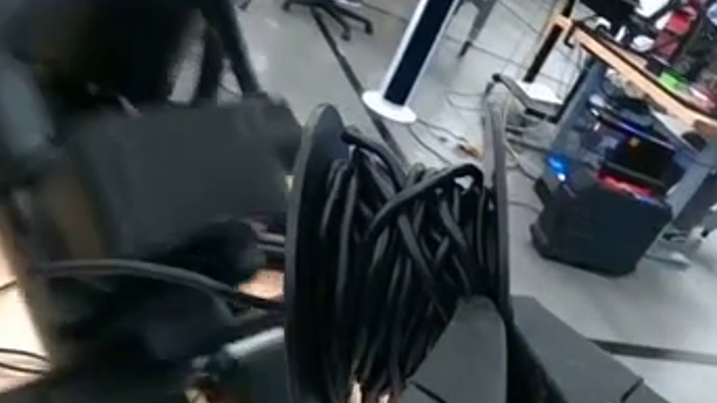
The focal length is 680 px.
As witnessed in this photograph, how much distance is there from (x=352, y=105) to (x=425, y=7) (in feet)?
1.979

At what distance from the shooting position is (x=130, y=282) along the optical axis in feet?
0.602

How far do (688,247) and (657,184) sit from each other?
68.0cm

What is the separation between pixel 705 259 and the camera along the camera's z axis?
3564 millimetres

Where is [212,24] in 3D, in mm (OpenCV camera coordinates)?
(-43, -54, 211)

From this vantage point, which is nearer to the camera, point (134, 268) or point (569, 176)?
point (134, 268)

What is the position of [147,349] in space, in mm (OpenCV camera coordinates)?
(-57, 40, 189)

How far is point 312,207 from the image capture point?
0.122 m

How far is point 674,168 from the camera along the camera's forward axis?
3.077 metres

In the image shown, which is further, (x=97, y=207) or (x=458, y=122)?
(x=458, y=122)

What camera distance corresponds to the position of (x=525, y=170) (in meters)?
3.541

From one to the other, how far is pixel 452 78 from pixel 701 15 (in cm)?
152.0

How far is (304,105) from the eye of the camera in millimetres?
3058

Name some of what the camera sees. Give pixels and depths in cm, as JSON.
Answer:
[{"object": "coil", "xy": [391, 259], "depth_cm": 12.3}]

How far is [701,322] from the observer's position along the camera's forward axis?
2839 millimetres

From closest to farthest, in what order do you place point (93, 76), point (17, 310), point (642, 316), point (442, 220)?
1. point (442, 220)
2. point (93, 76)
3. point (17, 310)
4. point (642, 316)

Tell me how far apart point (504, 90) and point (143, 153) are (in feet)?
13.238

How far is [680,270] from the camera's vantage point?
10.721ft
